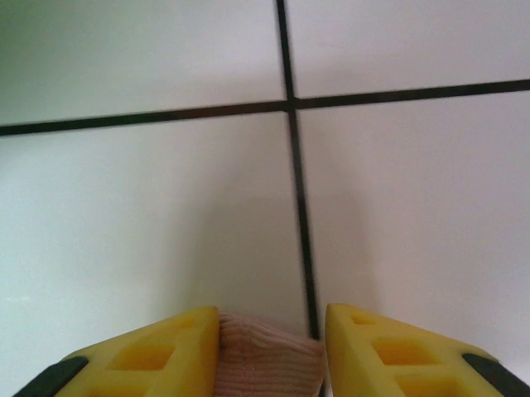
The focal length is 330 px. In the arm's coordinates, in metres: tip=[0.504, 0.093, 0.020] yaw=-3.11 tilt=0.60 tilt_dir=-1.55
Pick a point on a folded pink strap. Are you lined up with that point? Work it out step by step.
Folded pink strap: pixel (265, 361)
Where the gripper would land if it went straight down: (272, 322)
Error right in the image ~ -0.002 m
Error up in the image ~ -0.010 m
Image right, in the arm's axes = (cos(yaw), sin(yaw)) = (cos(-3.11), sin(-3.11)) = (-1.000, -0.032)
Image up, in the arm's axes = (-sin(yaw), cos(yaw)) = (0.032, -1.000)
Move = error right * image right + error up * image up = -0.002 * (-1.000, -0.032) + (-0.010) * (0.032, -1.000) = (0.002, 0.010) m
New position = tip + move = (0.504, 0.093) + (0.002, 0.010) = (0.506, 0.103) m
Distance to move = sqrt(0.002**2 + 0.010**2) = 0.010 m
Lined up (within 0.02 m)? 0.010 < 0.02, so yes
